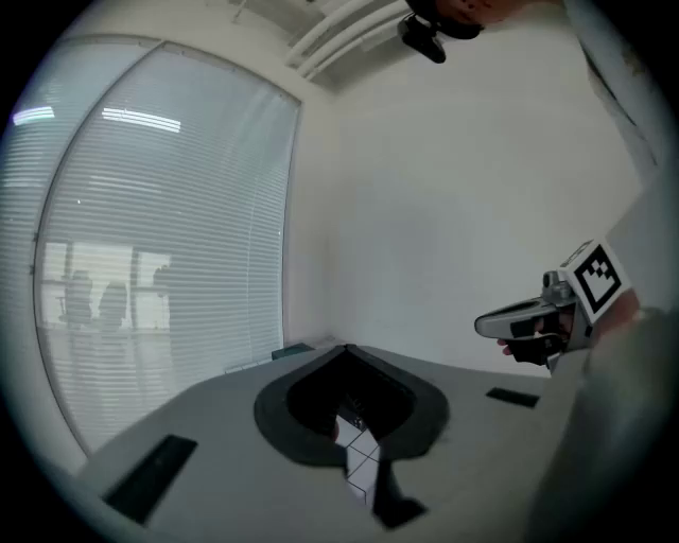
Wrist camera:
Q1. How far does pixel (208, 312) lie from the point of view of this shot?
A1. 46.8cm

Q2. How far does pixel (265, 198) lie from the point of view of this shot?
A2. 66.8cm

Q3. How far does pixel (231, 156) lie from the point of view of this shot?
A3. 53.5cm

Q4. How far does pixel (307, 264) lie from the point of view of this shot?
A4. 79.9cm

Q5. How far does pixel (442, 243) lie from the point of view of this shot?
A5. 53.7cm

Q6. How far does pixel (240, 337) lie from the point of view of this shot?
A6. 54.2cm

